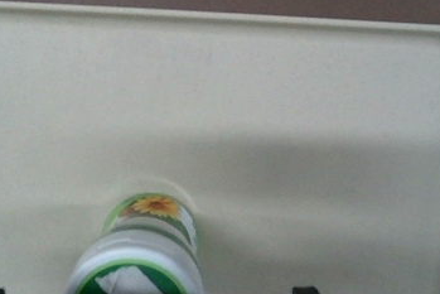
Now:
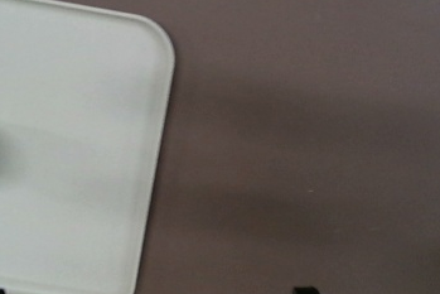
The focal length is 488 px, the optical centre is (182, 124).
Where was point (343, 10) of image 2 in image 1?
out of view
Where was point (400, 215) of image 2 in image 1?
out of view
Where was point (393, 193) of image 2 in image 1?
out of view
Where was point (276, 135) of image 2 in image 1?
out of view
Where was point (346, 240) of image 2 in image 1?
out of view
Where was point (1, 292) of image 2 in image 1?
on the gripper
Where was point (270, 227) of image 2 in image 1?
out of view
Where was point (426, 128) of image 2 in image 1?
out of view
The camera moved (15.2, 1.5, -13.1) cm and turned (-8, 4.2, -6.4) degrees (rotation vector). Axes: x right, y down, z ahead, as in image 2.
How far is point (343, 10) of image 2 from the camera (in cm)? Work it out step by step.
In image 1: out of view, so can't triangulate
Depth by eye ~ 37.9 cm
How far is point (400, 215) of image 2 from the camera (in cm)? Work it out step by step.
In image 1: out of view, so can't triangulate
Depth by eye ~ 42.6 cm
